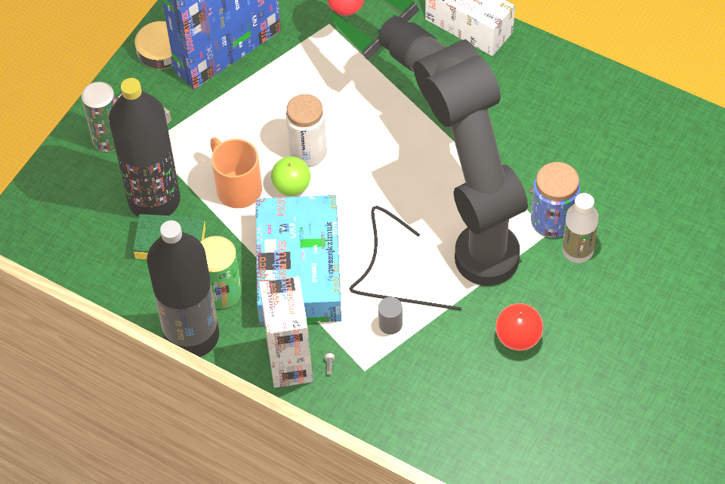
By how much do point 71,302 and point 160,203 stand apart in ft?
1.363

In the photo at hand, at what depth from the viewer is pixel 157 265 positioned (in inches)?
110.63

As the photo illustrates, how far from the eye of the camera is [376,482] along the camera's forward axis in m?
2.644

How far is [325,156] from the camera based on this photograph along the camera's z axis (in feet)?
10.505

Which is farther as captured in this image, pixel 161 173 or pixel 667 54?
pixel 667 54

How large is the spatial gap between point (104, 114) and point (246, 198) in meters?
0.271

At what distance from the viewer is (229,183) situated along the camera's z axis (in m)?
3.098

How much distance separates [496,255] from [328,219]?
0.276m

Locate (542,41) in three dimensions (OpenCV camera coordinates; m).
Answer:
(0.315, -0.351, 3.332)

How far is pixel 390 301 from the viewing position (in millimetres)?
2996

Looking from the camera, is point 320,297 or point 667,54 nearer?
point 320,297

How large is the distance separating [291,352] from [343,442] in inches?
12.32

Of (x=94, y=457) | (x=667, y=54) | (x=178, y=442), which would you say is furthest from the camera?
(x=667, y=54)

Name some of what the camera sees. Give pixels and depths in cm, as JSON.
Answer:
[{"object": "bottle", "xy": [144, 151], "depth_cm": 298.5}]

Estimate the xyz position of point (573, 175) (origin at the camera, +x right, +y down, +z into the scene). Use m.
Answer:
(0.336, -0.105, 3.031)

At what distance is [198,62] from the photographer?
3246 millimetres

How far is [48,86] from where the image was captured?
4.184 metres

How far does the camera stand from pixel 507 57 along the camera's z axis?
3.315 meters
